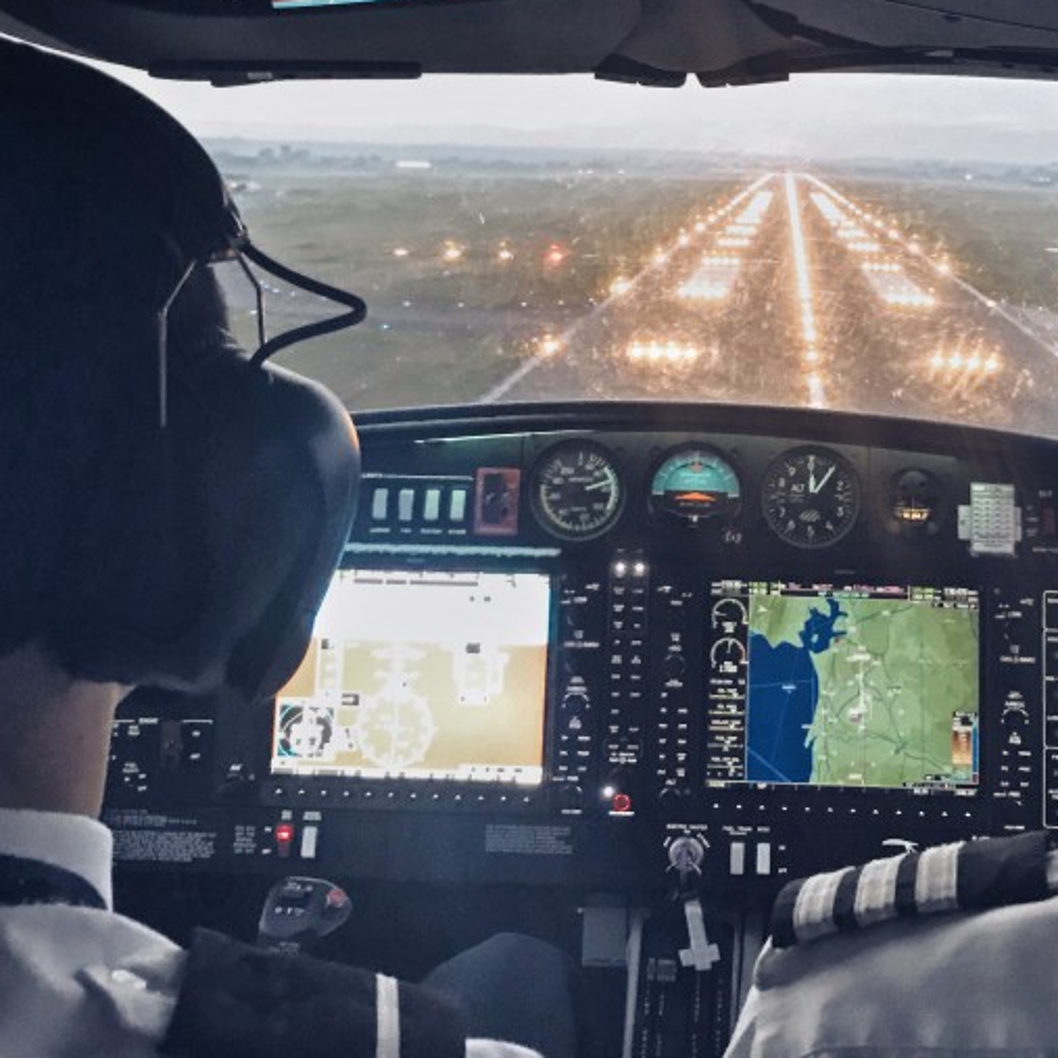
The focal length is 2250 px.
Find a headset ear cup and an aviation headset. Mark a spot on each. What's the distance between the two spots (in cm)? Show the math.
Headset ear cup: at (257, 516), depth ≈ 79.0 cm
Aviation headset: at (213, 483), depth ≈ 77.6 cm
Offset in the image plane ≈ 1.8 cm
Depth offset = 79.0 − 77.6 = 1.4 cm
Distance = √(offset in the image plane² + depth offset²) = √(1.8² + 1.4²) = 2.3 cm
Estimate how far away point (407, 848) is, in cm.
158.7
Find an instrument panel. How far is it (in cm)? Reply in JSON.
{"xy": [681, 664], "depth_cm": 160.7}
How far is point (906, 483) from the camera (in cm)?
164.4
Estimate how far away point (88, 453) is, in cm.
72.3
